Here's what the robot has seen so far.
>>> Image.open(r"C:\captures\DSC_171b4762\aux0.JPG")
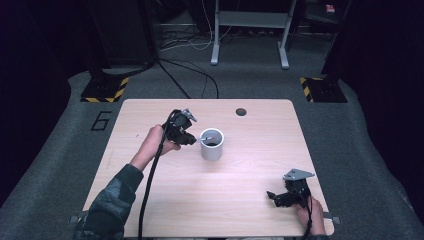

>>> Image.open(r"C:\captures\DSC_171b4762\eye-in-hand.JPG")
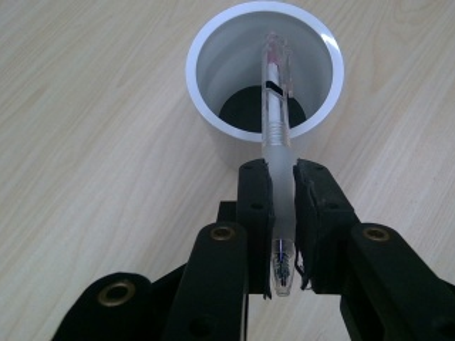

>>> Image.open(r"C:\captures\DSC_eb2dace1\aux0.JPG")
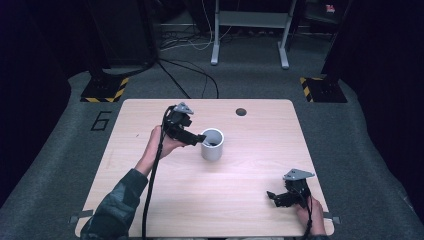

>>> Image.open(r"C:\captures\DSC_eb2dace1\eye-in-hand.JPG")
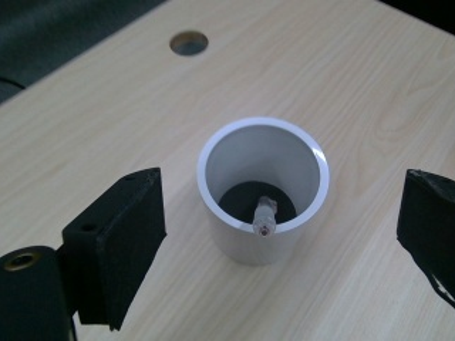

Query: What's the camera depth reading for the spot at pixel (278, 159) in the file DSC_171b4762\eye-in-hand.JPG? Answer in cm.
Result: 10.8 cm
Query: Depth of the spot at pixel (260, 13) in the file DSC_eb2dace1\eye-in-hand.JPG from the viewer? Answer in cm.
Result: 42.4 cm
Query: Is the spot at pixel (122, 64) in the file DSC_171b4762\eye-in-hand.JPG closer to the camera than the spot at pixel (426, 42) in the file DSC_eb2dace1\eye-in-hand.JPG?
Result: yes
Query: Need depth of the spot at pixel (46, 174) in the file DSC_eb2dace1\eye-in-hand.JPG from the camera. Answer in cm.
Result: 31.1 cm
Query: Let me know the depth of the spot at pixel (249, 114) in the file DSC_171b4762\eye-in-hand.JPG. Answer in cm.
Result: 24.2 cm
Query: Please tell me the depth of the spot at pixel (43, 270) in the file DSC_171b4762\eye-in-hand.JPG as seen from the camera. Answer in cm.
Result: 24.7 cm
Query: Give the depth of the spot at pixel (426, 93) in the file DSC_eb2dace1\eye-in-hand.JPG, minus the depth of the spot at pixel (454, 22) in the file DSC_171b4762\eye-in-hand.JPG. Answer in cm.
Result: 8.7 cm
